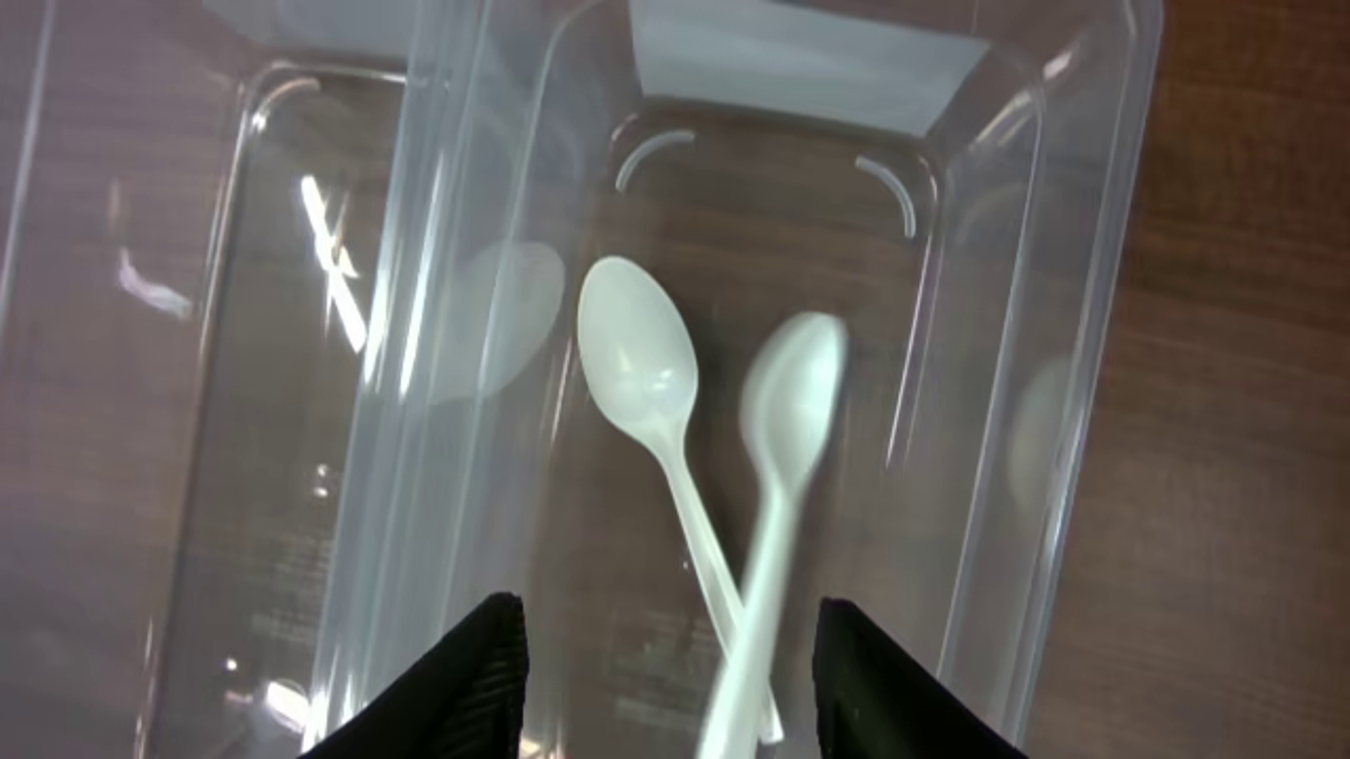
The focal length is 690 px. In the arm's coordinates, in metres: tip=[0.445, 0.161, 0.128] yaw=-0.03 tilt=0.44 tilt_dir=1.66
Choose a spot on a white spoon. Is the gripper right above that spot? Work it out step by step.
White spoon: at (640, 365)
Spot straight below the gripper: (694, 484)
Offset right in the picture ≈ -0.018 m
Offset up in the picture ≈ 0.039 m
Picture right, in the arm's axes = (cos(yaw), sin(yaw)) = (cos(-0.03), sin(-0.03)) = (1.000, -0.030)
Picture up, in the arm's axes = (-sin(yaw), cos(yaw)) = (0.030, 1.000)
Move = offset right · picture right + offset up · picture up = -0.018 · (1.000, -0.030) + 0.039 · (0.030, 1.000) = (-0.017, 0.040) m
New position = tip + move = (0.445, 0.161) + (-0.017, 0.040) = (0.428, 0.201) m
Distance to move = √((-0.017)² + 0.040²) = 0.043 m
Lined up (within 0.02 m)? 0.043 ≥ 0.02, so no
